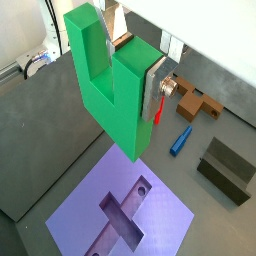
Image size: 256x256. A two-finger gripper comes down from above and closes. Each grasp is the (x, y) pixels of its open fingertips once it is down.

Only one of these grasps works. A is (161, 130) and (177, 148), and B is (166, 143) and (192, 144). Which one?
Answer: B

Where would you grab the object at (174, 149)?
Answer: [[175, 136], [187, 146]]

